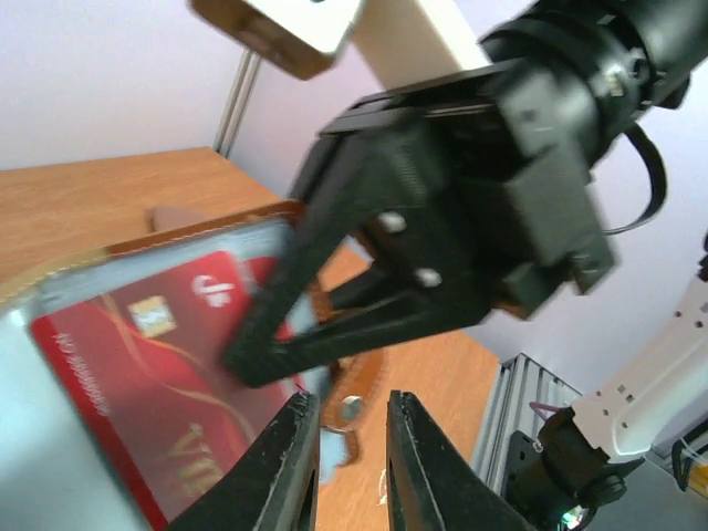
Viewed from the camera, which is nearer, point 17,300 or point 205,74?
point 17,300

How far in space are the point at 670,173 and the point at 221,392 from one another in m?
0.704

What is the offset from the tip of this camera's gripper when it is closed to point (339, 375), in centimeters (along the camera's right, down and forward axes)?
(-0.5, 0.6, 5.7)

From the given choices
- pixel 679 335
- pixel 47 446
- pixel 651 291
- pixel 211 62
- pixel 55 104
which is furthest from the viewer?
pixel 211 62

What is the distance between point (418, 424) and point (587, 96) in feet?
0.362

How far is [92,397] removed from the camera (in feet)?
0.380

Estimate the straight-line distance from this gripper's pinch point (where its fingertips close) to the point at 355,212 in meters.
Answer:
0.051

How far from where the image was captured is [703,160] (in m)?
0.587

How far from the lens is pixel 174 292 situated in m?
0.124

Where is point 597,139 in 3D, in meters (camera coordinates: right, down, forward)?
(0.077, -0.038, 0.134)

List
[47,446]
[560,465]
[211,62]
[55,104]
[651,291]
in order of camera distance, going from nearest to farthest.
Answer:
[47,446]
[560,465]
[55,104]
[651,291]
[211,62]

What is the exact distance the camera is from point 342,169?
0.121 metres

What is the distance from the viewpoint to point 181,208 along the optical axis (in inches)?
25.44

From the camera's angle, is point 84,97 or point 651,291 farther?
point 651,291

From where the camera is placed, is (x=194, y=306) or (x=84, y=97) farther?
(x=84, y=97)

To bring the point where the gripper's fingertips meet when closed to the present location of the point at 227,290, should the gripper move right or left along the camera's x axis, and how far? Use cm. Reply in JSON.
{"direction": "left", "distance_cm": 3.7}

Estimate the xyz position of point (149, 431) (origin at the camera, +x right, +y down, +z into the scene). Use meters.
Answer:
(-0.057, 0.048, 0.122)

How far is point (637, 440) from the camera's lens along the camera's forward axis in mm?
410

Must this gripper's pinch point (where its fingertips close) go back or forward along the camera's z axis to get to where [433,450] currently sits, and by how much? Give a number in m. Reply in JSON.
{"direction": "back", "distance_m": 0.030}

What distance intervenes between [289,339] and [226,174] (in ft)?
2.476

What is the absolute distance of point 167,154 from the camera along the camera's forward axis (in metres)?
0.791

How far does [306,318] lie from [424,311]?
1.54 inches

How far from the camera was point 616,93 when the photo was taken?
0.129 meters

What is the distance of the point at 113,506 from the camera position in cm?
12.0

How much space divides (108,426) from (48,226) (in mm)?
515

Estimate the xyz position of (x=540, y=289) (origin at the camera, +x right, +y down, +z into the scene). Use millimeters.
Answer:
(53, 7, 120)

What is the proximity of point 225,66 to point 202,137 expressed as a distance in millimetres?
145
